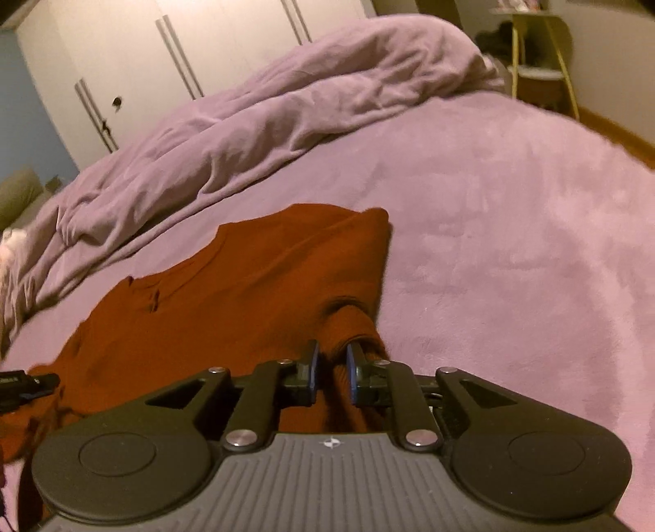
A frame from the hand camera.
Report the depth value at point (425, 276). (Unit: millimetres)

214

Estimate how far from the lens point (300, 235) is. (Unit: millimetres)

284

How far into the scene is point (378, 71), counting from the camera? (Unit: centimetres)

50.5

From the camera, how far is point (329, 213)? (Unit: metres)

0.285

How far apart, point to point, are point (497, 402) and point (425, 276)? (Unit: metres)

0.152

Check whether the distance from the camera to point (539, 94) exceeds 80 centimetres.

Yes.

